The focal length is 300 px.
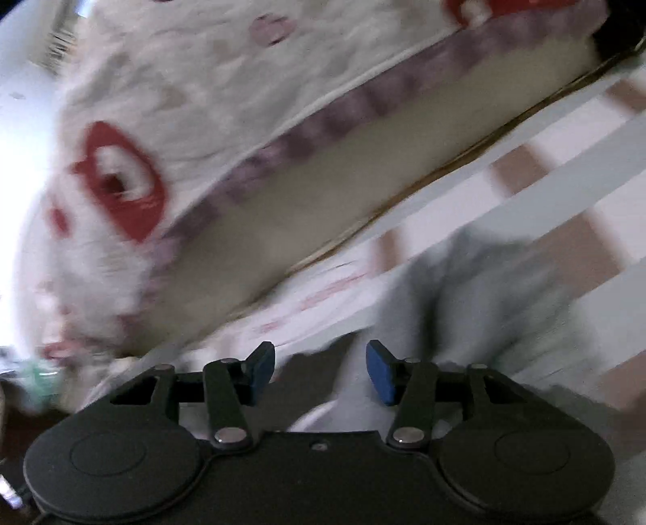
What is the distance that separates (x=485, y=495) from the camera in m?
0.039

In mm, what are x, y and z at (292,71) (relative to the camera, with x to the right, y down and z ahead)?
(-26, -233, 264)

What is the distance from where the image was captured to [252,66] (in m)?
0.264

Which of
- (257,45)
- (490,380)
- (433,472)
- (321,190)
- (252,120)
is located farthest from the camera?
(321,190)

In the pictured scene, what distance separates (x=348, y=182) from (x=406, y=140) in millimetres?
99

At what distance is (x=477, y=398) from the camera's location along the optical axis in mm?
72

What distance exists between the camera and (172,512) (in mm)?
38

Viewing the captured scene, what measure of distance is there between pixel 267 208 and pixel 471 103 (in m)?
0.313

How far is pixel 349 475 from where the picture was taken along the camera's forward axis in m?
0.050

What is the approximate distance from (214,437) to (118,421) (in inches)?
1.01

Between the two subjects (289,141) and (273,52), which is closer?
(273,52)

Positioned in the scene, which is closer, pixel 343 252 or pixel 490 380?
pixel 490 380

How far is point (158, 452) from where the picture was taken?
50mm

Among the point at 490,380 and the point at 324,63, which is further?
the point at 324,63

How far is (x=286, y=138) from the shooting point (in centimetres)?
34.1

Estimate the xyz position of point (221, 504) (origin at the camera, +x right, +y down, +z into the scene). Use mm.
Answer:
(-16, 36, 42)

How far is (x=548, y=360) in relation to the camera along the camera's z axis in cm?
15.2

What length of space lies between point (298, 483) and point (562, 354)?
185 millimetres

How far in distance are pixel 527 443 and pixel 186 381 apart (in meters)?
0.097

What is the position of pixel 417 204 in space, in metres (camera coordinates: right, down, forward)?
(0.119, -0.105, 0.344)

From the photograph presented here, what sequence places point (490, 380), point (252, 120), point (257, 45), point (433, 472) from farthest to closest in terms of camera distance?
point (252, 120) → point (257, 45) → point (490, 380) → point (433, 472)

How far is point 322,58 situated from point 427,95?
0.118 metres

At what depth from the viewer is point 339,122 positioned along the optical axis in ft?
1.029
